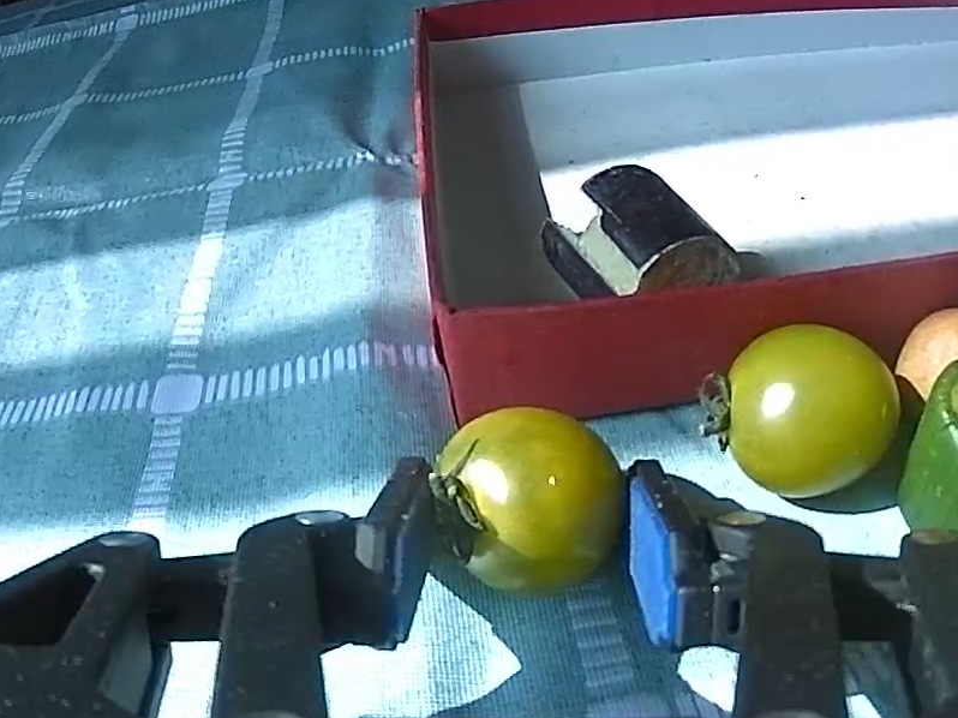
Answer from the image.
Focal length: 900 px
- Going sideways from the right border of the picture to the tan round fruit seen at (945, 336), would the path cross the yellow-green tomato seen at (544, 488)'s horizontal position?
- No
- On the horizontal interval spanning the centers of the yellow-green tomato seen at (544, 488) and the tan round fruit seen at (945, 336), which end, left or right, is the yellow-green tomato seen at (544, 488) at?
- Left
